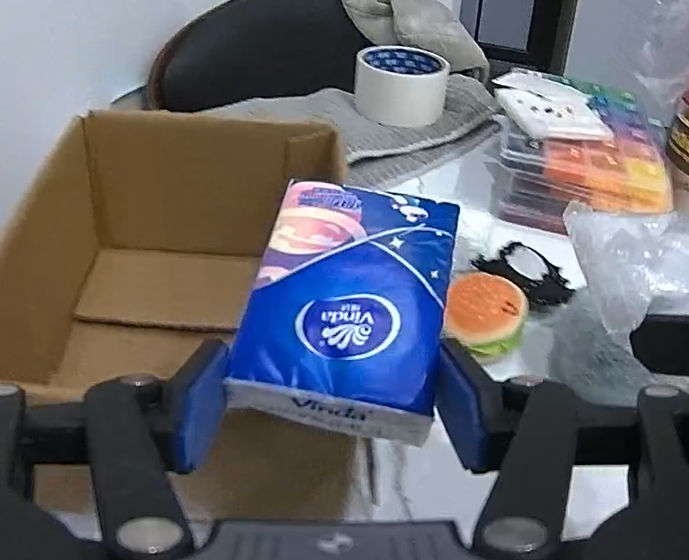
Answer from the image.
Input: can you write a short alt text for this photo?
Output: a robot gripper holds a blue vinda tissue pack beside an open cardboard box on a cluttered table.
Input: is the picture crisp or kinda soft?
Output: a bit soft and grainy
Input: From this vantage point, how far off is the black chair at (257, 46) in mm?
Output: 921 mm
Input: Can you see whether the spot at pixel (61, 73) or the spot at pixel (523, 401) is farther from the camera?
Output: the spot at pixel (61, 73)
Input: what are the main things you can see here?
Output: tissue pack, cardboard box, tape roll, toy burger, chair, plastic cases
